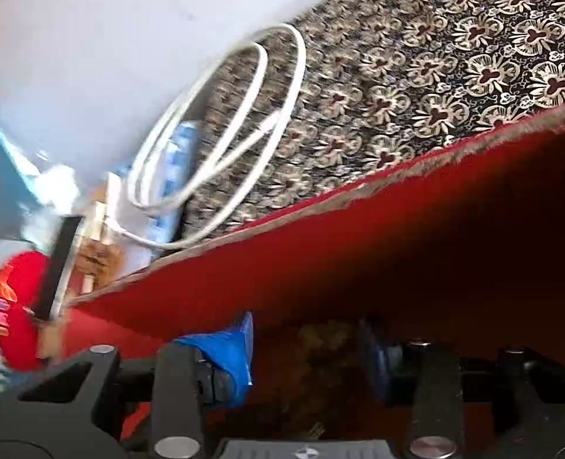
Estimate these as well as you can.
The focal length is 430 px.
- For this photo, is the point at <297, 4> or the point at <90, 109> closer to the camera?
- the point at <297, 4>
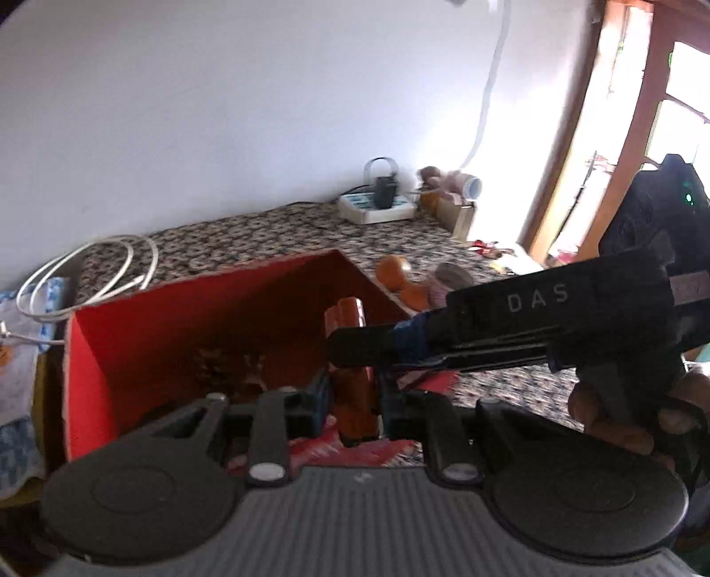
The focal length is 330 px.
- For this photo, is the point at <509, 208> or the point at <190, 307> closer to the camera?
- the point at <190, 307>
